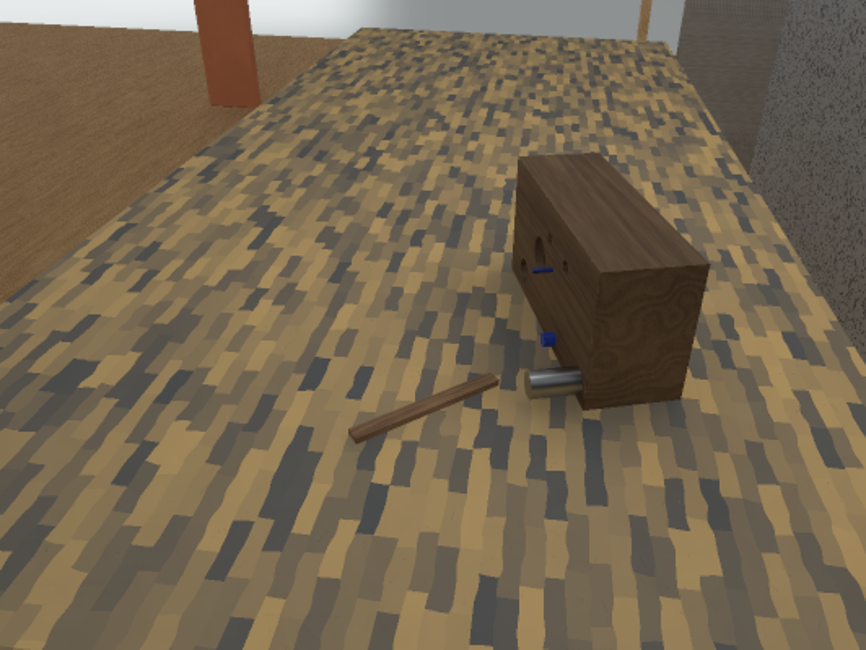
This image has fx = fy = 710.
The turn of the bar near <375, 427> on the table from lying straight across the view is 31°.
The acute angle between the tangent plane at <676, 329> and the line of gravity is 0°.
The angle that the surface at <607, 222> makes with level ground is 0°.
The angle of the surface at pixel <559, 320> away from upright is 0°.
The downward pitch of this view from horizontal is 33°.
